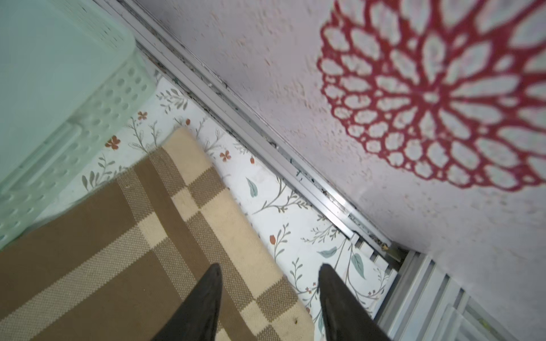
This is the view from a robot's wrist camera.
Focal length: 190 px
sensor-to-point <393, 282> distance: 11.3 in
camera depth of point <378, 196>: 10.0 in
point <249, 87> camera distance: 10.8 in
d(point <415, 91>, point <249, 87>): 8.0 in
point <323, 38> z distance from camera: 5.7 in
